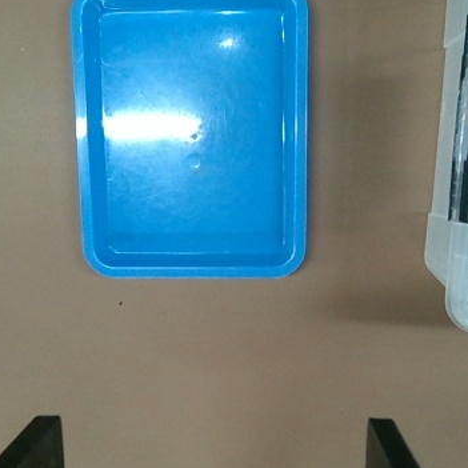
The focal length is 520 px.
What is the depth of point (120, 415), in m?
0.681
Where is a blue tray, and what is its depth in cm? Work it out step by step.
Position in the image: (191, 68)
Edges: (76, 127), (306, 127)
Span in pixels = 306 - 76 = 230 px
Real span: about 26.2 cm
Depth = focal length * real span / span in pixels = 520 * 26.2 / 230 = 59.2 cm
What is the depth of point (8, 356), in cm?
67.0
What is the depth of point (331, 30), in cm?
59.0
